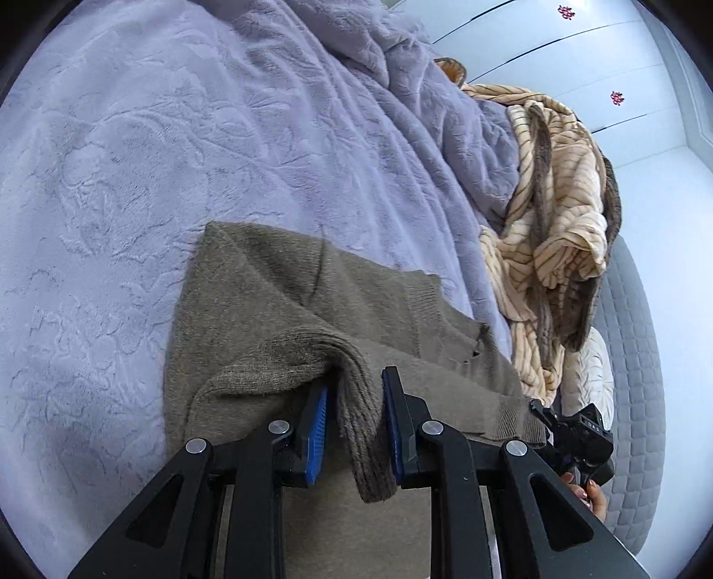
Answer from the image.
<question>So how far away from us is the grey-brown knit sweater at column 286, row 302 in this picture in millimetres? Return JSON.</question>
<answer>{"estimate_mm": 126}</answer>
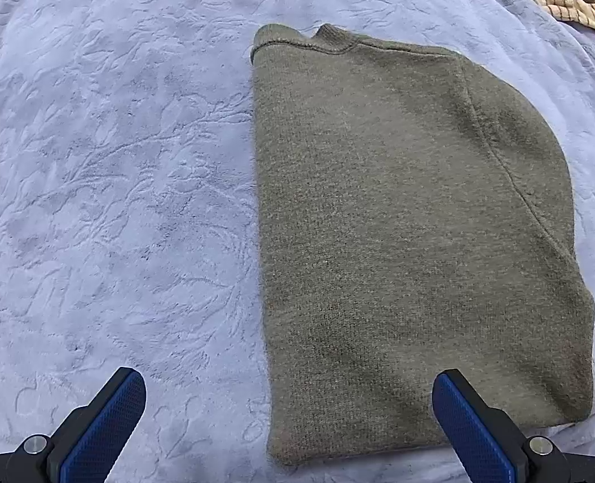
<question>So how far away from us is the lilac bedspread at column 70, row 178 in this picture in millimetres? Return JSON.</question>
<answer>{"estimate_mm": 212}</answer>
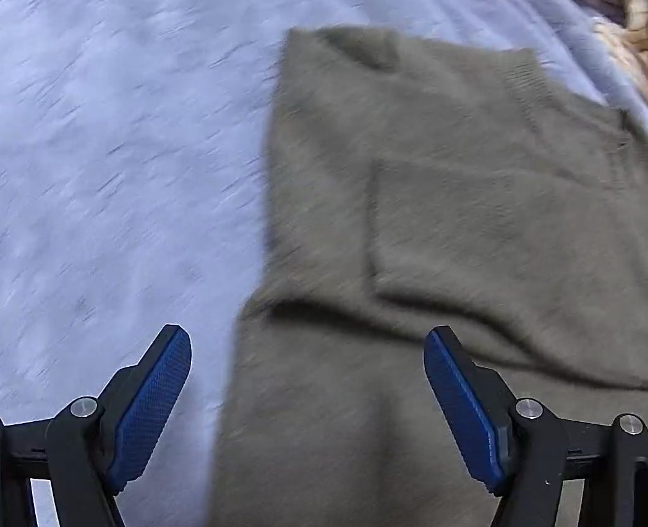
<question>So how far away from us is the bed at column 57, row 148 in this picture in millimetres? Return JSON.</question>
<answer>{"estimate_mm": 153}</answer>
